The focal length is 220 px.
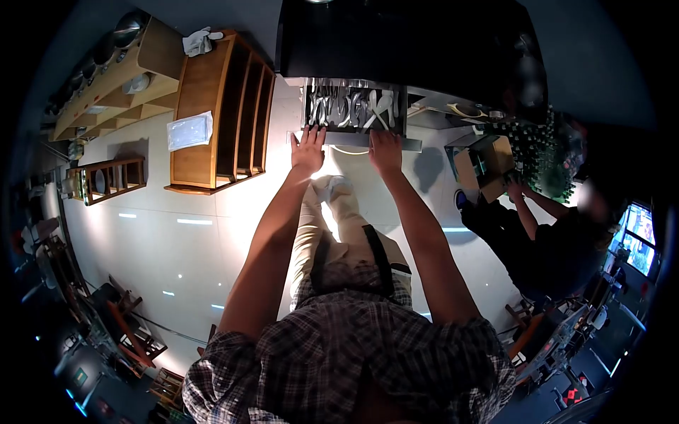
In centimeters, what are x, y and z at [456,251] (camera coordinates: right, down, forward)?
(100.4, 40.7, 163.2)

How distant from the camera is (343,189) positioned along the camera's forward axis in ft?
4.37

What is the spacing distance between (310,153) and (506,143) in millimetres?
1167

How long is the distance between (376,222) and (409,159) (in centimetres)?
48.4

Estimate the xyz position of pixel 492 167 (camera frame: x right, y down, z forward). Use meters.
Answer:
(0.994, -0.239, 1.135)

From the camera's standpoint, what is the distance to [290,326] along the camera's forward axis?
0.23 meters

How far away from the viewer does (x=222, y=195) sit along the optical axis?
1.33 meters

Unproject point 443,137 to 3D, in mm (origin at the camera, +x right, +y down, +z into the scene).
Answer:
(732, -465, 1338)

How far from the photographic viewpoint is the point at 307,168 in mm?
504

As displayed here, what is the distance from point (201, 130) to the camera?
2.184 ft

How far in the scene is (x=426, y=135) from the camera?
1352mm

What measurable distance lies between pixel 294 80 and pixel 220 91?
1.110 ft

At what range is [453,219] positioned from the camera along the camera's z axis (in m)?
1.47

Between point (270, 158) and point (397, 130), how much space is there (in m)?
0.90

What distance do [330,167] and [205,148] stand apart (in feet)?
2.58

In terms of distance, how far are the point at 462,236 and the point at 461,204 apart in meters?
0.24

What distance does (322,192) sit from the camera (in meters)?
1.37

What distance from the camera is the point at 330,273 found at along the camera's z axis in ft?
1.50
